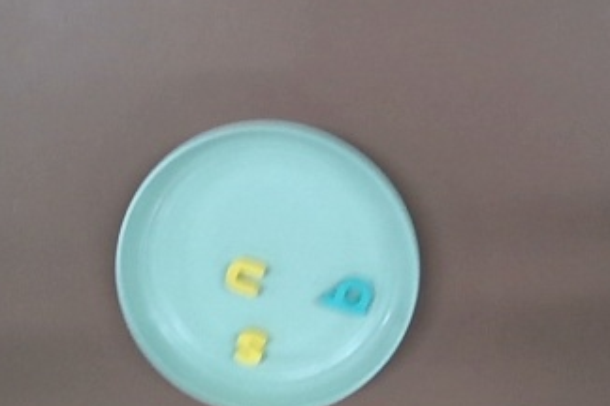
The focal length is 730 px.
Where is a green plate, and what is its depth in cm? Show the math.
Pixel: (281, 196)
Endpoints: (117, 269), (418, 269)
Size in pixels = 418 - 117 = 301 px
Actual size ~ 19.8 cm
Depth = focal length * actual size / size in pixels = 730 * 19.8 / 301 = 48.0 cm
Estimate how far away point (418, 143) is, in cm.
48.9
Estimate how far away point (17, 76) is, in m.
0.484
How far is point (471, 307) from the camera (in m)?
0.507
